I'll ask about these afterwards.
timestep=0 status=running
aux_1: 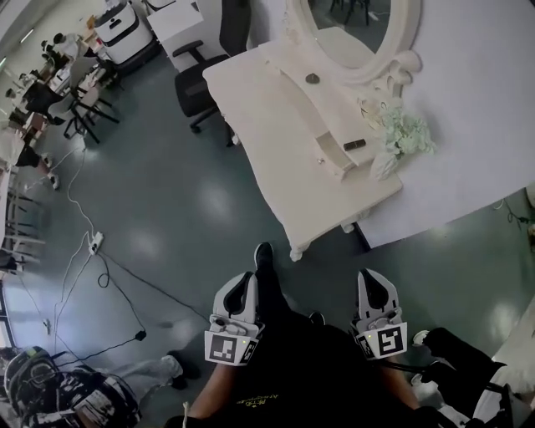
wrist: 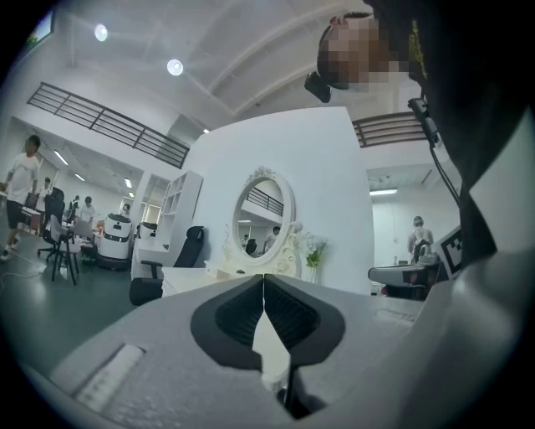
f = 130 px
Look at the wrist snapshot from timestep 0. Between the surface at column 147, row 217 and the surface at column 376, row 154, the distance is 6.24 m.
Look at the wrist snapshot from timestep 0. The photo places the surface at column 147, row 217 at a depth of 3.21 m.
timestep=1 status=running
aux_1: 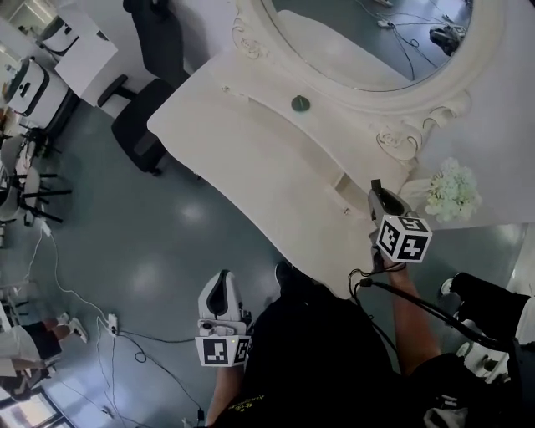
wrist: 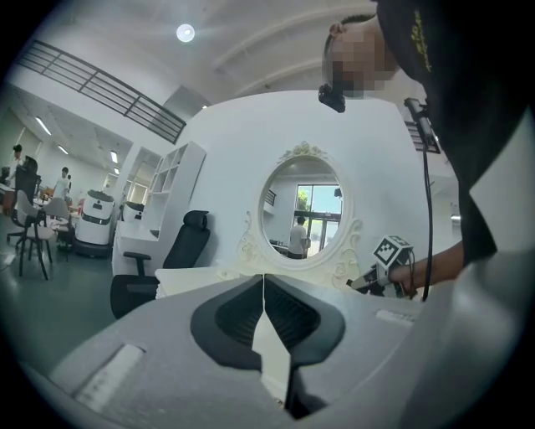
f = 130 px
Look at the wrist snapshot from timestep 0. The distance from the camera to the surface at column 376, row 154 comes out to 1.85 m.
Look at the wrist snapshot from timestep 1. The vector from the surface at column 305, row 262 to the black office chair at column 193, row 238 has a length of 0.85 m.
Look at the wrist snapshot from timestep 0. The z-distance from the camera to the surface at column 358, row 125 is 2.20 m.
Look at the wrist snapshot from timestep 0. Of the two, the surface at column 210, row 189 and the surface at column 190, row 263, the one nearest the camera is the surface at column 190, row 263.
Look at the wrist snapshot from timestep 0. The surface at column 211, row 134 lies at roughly 2.54 m from the camera.
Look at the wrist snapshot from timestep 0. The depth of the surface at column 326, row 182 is 0.67 m.
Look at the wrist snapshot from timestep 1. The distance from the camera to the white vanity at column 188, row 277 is 0.53 m.
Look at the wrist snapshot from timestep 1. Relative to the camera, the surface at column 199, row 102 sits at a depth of 3.27 m.
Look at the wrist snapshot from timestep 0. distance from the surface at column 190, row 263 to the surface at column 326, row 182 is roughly 1.30 m
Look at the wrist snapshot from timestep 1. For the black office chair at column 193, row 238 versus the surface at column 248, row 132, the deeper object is the surface at column 248, row 132.
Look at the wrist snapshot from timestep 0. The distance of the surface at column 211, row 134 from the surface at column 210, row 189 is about 1.89 m.
